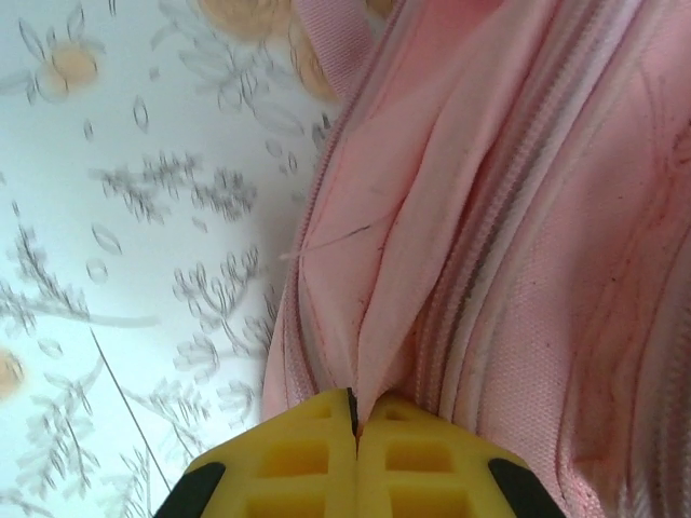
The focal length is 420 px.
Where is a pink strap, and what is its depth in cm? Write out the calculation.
Position in the image: (337, 27)
Edge pixels: (315, 50), (368, 27)
Apparent size = √((368 − 315)² + (50 − 27)²) = 58 px
Actual size ≈ 2.3 cm
Depth = focal length × actual size / apparent size = 420 × 2.3 / 58 = 16.7 cm
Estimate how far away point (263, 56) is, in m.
0.158
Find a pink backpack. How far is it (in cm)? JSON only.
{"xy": [490, 270], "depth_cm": 7.8}
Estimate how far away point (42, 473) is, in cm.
14.5
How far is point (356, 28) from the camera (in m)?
0.161
